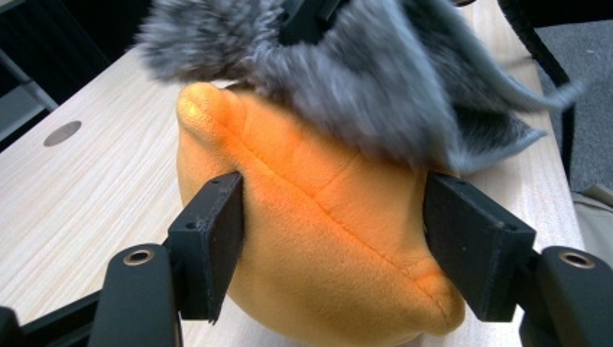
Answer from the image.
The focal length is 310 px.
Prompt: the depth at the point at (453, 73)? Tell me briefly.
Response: Around 10.5 cm.

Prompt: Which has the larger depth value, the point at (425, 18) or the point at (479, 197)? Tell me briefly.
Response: I'd go with the point at (425, 18).

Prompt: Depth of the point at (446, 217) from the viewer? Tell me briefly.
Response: I'd say 8.4 cm.

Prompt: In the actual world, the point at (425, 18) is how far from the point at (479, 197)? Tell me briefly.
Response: Around 6.1 cm, point to point.

